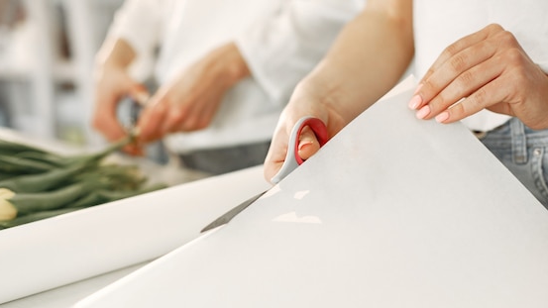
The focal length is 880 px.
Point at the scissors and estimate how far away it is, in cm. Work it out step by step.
Position in the image: (286, 164)
Endpoints: (202, 232), (322, 121)
Size in pixels = sqrt((322 - 202)**2 + (232 - 121)**2) = 163 px
Actual size ~ 18.8 cm
Distance = focal length * actual size / size in pixels = 880 * 18.8 / 163 = 101.5 cm
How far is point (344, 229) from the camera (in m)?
0.96
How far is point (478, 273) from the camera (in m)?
0.95
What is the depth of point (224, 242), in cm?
97.2
